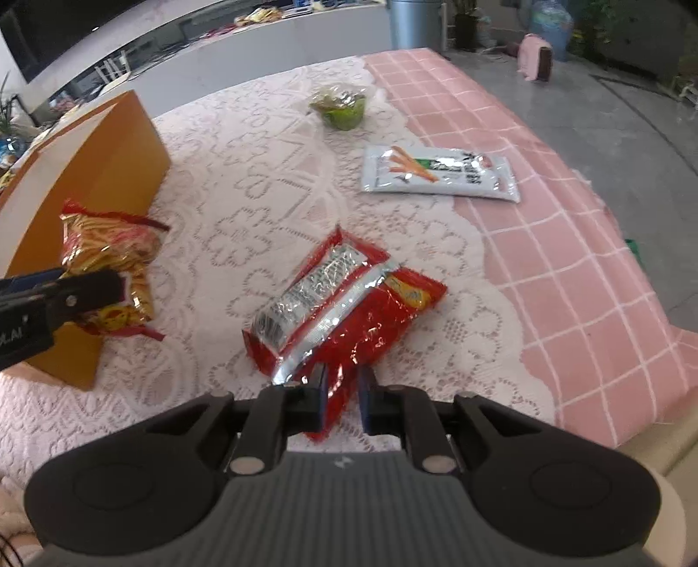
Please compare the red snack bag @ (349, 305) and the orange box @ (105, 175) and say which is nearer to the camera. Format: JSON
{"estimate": "red snack bag"}
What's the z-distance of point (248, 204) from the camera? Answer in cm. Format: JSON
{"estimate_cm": 27.6}
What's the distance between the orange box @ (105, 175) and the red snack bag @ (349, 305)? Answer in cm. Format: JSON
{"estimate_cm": 25.6}
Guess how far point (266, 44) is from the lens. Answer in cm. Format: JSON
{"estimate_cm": 118.5}
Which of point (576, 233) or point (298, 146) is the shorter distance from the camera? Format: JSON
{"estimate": "point (576, 233)"}
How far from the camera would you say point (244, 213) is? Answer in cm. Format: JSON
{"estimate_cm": 27.1}
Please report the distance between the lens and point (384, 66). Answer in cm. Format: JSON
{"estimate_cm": 40.6}
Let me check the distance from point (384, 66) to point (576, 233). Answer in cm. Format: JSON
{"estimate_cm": 37.4}
